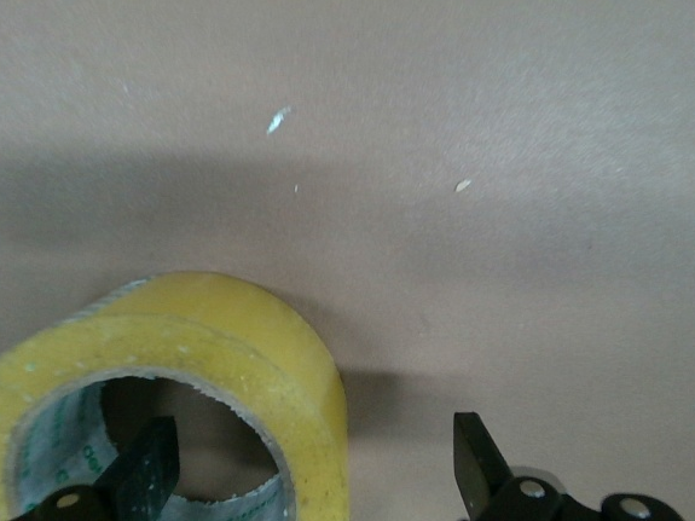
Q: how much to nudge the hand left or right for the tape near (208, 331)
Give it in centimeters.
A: 2.5 cm left
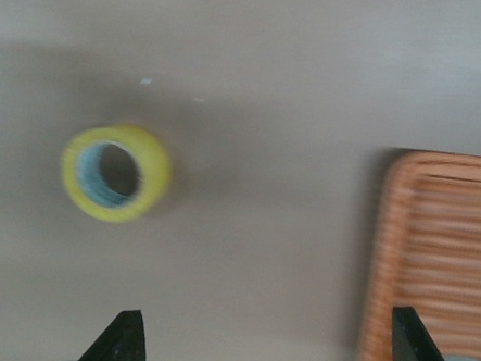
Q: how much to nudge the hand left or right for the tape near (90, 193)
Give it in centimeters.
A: 22.5 cm left
